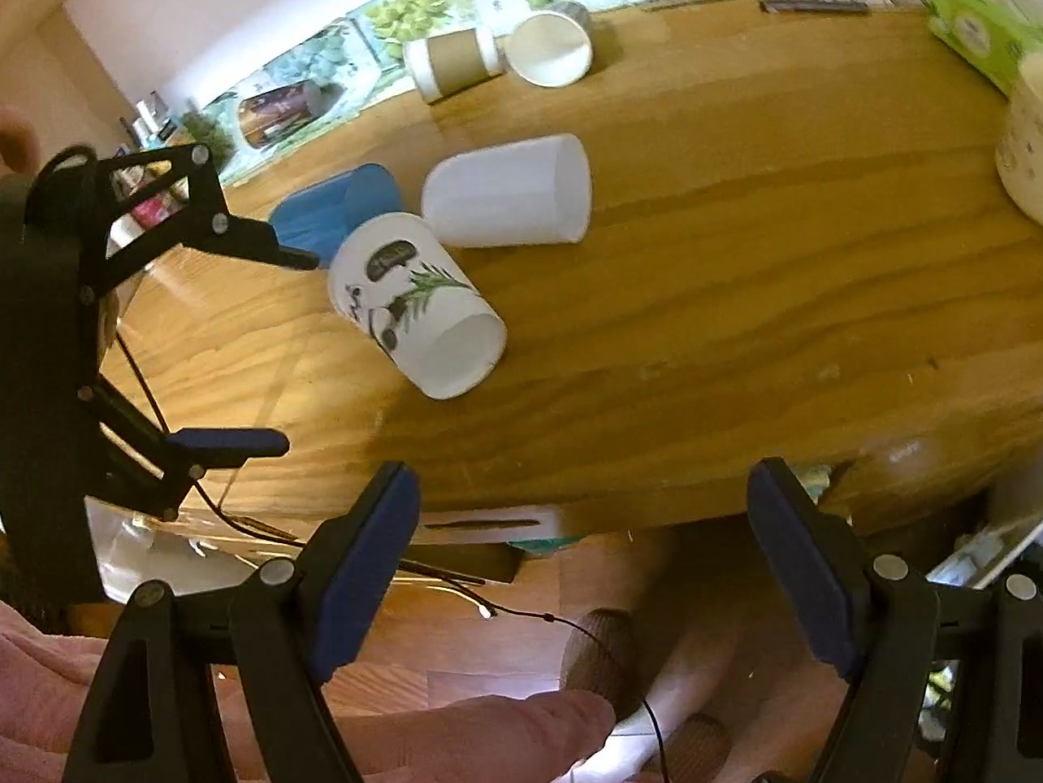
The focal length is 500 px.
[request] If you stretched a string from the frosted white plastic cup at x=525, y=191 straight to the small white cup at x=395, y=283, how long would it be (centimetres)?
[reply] 8.3 cm
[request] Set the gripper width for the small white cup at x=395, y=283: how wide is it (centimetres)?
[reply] 5.5 cm
